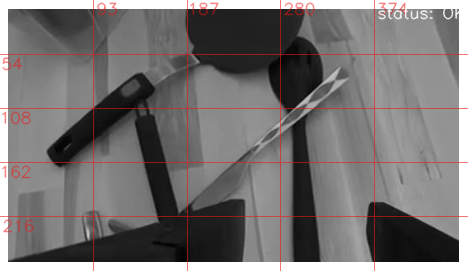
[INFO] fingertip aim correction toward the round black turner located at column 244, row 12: Left by 0.037 m, then up by 0.045 m
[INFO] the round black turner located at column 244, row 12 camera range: 0.404 m
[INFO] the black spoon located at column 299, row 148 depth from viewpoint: 0.376 m
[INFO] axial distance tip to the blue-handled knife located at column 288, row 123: 0.261 m
